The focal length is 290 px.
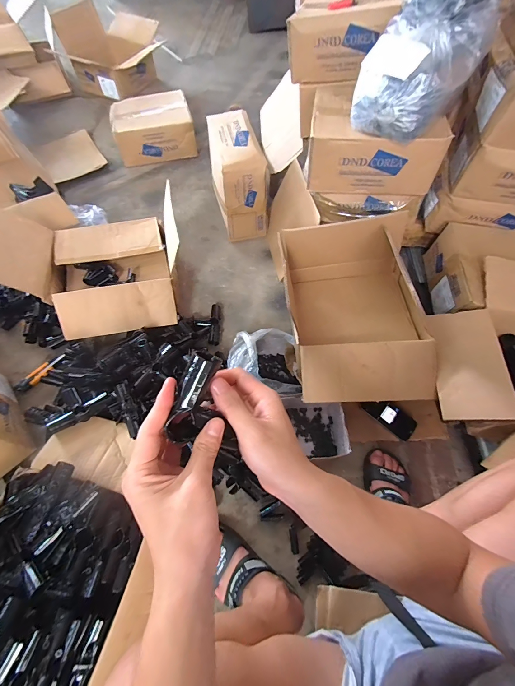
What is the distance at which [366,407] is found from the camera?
79.9cm

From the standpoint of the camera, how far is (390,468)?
0.711 meters

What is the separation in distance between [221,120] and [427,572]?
4.026 feet

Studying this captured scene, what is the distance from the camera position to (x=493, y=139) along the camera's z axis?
2.167 ft

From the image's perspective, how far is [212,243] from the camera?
113.3cm

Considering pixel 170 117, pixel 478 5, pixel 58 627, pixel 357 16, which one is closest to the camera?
pixel 58 627

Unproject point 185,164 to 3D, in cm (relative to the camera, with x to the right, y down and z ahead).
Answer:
(-32.1, -79.4, 130.9)

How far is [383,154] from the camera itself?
0.710 m

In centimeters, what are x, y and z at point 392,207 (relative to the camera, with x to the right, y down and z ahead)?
(37.8, -37.8, 82.0)

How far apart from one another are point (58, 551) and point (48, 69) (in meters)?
2.112

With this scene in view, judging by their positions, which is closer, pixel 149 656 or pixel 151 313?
pixel 149 656

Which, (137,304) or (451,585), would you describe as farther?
(137,304)

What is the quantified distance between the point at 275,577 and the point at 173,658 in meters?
0.454

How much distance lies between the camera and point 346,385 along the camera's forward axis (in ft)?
2.244

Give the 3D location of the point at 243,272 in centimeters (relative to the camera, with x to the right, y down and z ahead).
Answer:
(-5.0, -25.0, 103.8)

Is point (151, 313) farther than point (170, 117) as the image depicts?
No

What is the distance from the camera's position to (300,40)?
2.650 feet

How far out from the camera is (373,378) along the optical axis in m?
0.680

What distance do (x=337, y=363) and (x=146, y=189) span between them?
1.102 meters

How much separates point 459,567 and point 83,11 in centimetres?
253.6

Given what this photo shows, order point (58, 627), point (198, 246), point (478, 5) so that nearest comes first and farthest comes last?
point (58, 627)
point (478, 5)
point (198, 246)

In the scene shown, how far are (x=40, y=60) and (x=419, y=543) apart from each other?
2.317m

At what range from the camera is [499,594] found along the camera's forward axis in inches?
10.17
